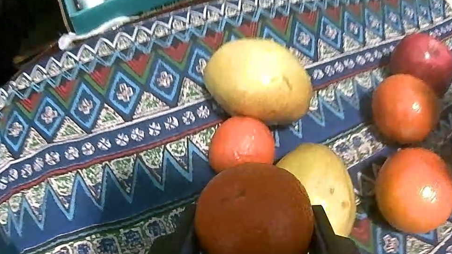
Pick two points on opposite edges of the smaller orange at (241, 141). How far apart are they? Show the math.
Physical size ≈ 4.2 cm
Opposite edges: (209, 147), (273, 137)
Size in pixels = √((273 - 209)² + (147 - 137)²) = 65 px
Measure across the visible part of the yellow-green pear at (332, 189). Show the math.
Physical size ≈ 5.5 cm
Opposite edges: (295, 147), (356, 216)
Size in pixels = √((356 - 295)² + (216 - 147)²) = 92 px
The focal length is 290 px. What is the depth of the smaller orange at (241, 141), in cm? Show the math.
Distance from the camera = focal length × physical size / size in pixels = 290 × 4.2 / 65 = 18.7 cm
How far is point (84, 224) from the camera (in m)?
0.165
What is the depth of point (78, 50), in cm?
22.2
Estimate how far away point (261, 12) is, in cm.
26.6
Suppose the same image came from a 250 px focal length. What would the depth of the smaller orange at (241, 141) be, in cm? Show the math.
Distance from the camera = focal length × physical size / size in pixels = 250 × 4.2 / 65 = 16.2 cm
